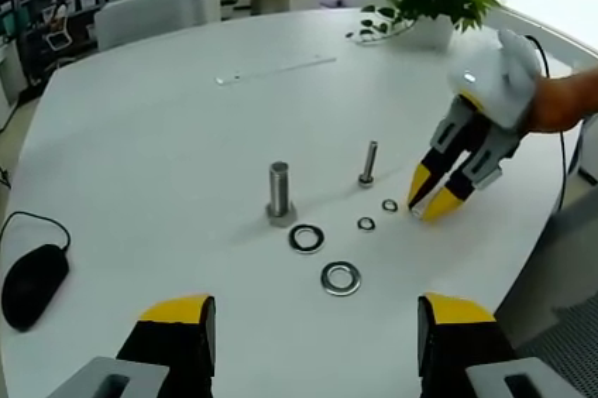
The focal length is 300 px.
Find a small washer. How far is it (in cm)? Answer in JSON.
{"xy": [344, 267], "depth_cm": 27.0}
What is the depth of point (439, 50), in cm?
88.9
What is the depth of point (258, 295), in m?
0.243
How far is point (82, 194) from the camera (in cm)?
31.7
